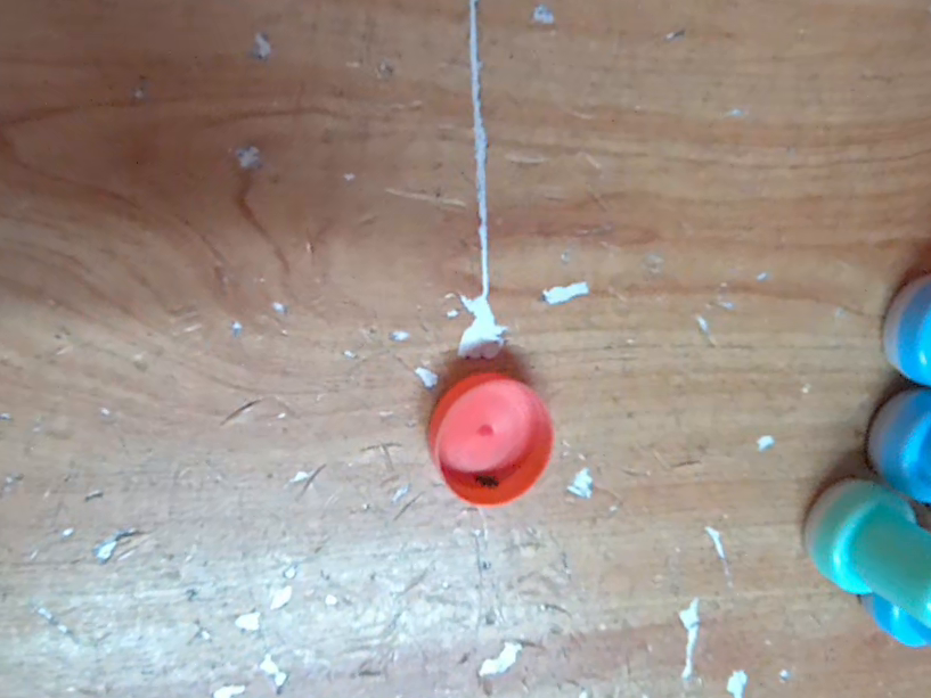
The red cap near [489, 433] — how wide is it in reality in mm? 26 mm
